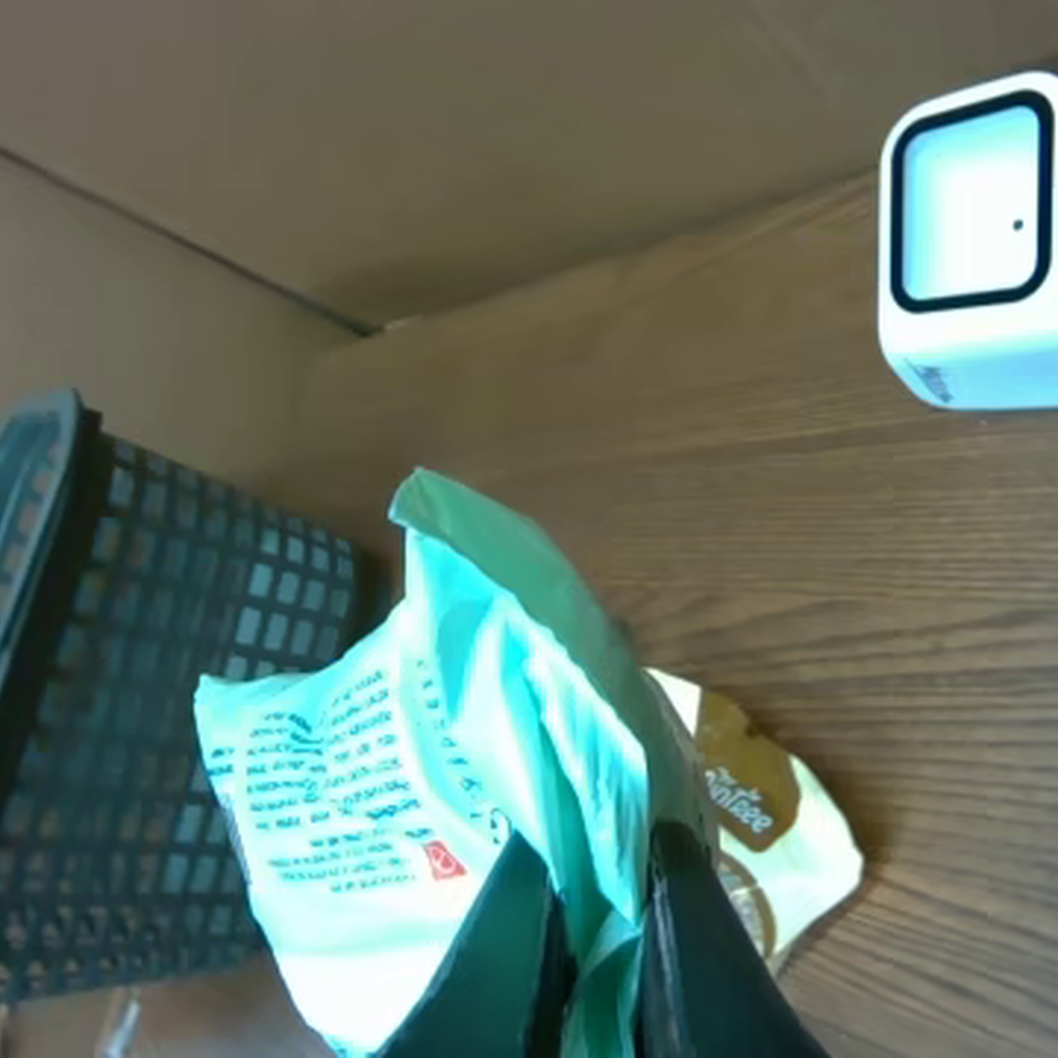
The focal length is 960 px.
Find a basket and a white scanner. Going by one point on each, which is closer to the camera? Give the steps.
Basket: at (39, 877), depth ≈ 61.5 cm
White scanner: at (1006, 218), depth ≈ 39.2 cm
Depths: 39.2 < 61.5
Closer: white scanner
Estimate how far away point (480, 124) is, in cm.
61.7
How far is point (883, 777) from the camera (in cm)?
44.0
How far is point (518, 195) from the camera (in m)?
0.69
